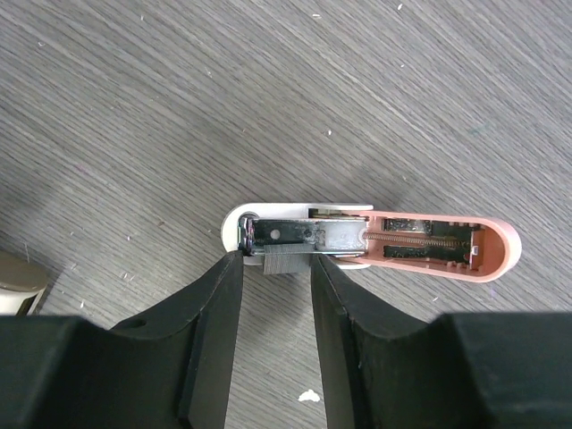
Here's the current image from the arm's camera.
### Estimate the distance that separates the spot at x=189, y=329 and the spot at x=432, y=86. In millimeters, please. A rough figure will do. Leave out the unit.
165

### Estimate the distance that separates the spot at x=229, y=198 and the spot at x=104, y=83. In millimeters, please. A rough figure will do. Leave out the unit.
73

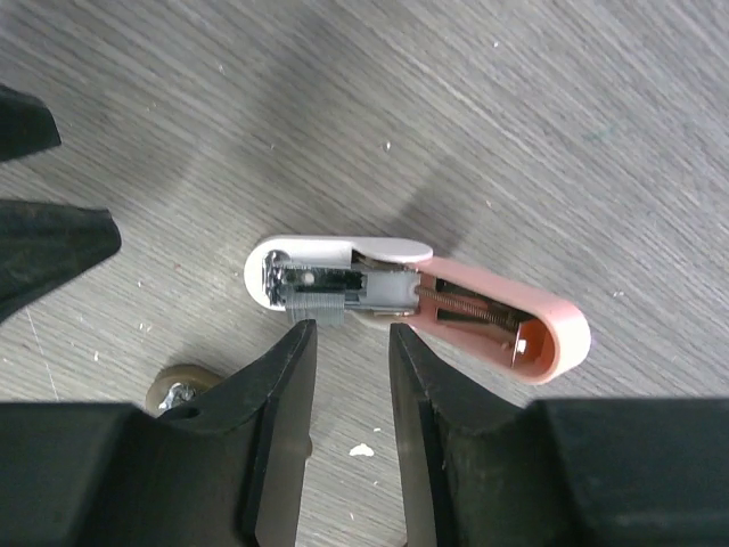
### Estimate the distance that separates the spot at x=80, y=374 and the spot at x=48, y=353. In millimeters, please. A rough figure will do. Leave out the unit.
14

### Estimate the distance that separates the spot at x=180, y=141 and the spot at x=549, y=244. In millimeters, please. A rough figure will do. Leave out the unit.
144

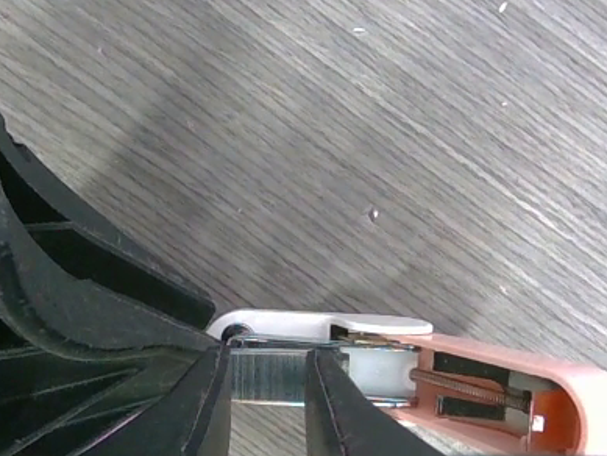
### Estimate the distance that separates the spot at x=119, y=341 and the spot at x=403, y=322. In millimeters, please. A rough figure will do. Leave out the unit.
84

### Estimate the distance that separates the spot at x=489, y=57 and the spot at x=24, y=57. In millimeters, please. A rough figure will do. Leave out the unit.
139

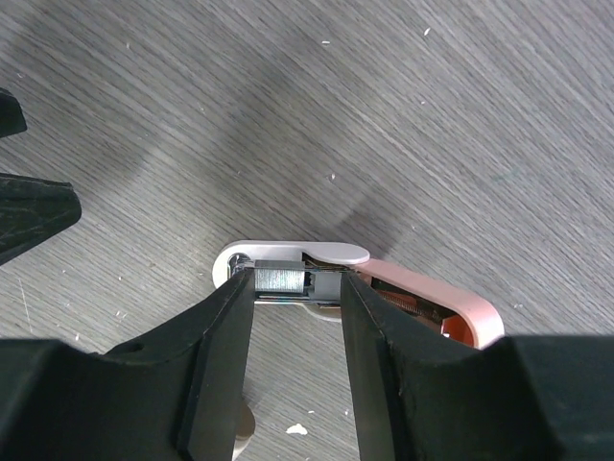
### Estimate the distance that separates the spot at x=113, y=129 and the spot at x=177, y=190. In millimeters, please. A rough figure will do. Leave out the unit.
35

### Estimate the distance that separates the spot at x=291, y=338 and the spot at x=546, y=274. In millimeters, please. A rough figure will do. Leave out the unit.
132

